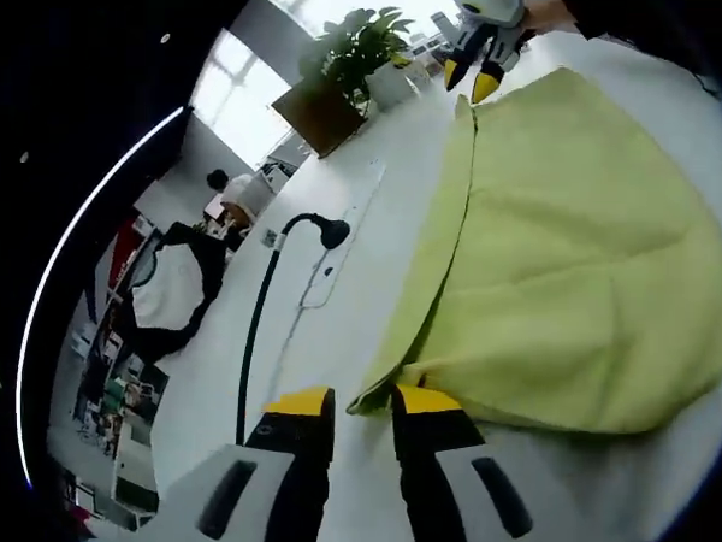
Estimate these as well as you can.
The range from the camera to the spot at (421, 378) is 11.4 centimeters.
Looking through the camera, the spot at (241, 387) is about 17.3 centimeters away.
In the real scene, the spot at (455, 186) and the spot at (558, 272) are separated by 12.8 centimeters, point to point.
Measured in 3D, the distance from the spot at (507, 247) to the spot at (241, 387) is 21.6 centimeters.
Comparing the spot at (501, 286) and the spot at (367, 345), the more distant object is the spot at (367, 345).
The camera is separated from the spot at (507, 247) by 12.8 centimeters.
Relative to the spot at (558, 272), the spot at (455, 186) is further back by 10.3 centimeters.
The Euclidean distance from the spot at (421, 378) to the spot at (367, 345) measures 5.7 centimeters.
